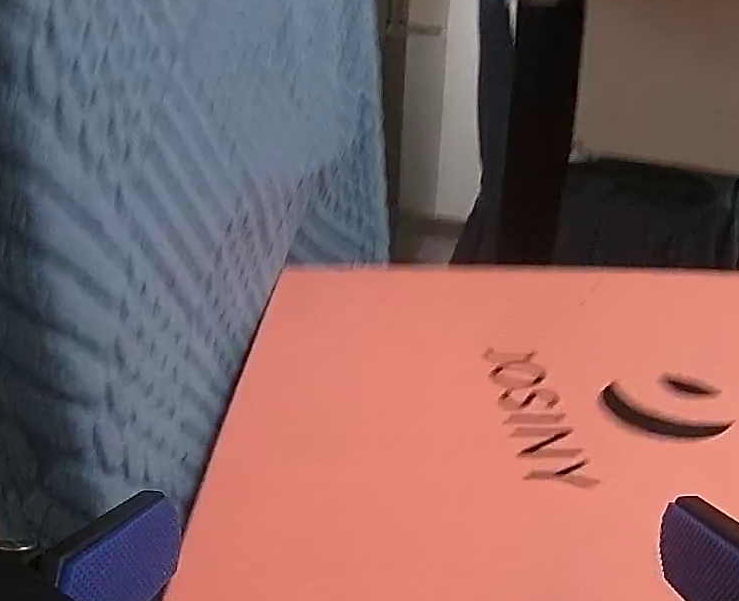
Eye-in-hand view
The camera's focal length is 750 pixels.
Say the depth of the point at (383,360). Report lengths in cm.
27.0 centimetres
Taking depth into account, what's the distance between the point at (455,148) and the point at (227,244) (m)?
1.817 metres
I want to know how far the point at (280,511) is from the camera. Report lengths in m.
0.190 metres
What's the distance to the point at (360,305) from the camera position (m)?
0.318 metres
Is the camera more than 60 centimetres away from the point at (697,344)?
nope
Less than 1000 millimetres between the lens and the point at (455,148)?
nope
